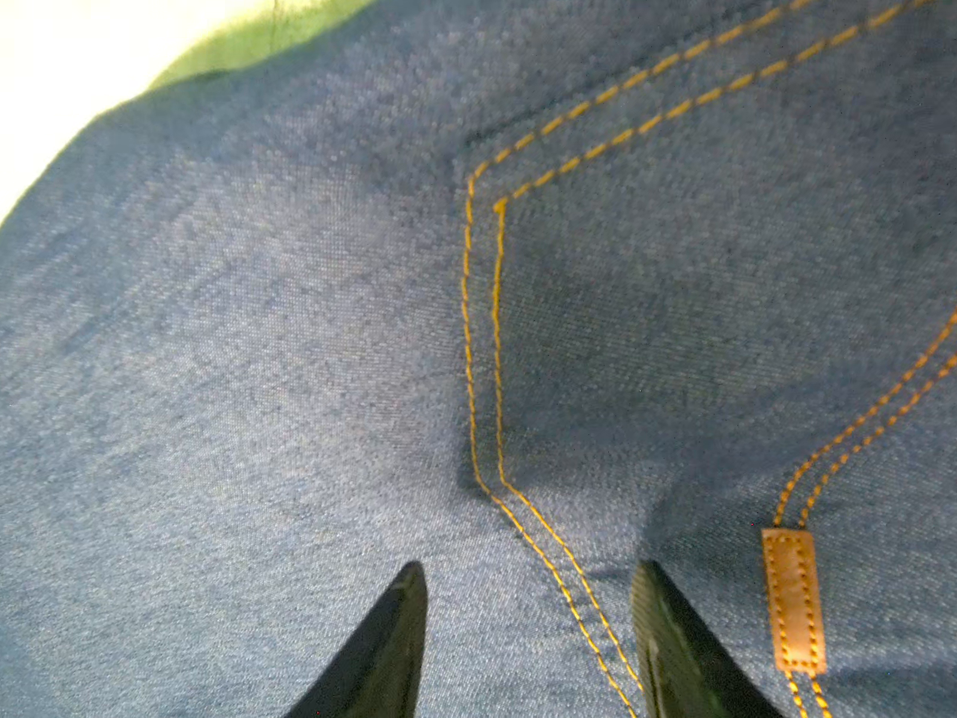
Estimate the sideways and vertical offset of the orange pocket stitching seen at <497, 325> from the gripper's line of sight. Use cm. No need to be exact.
left 1 and up 5
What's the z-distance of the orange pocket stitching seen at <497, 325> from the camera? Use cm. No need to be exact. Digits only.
9
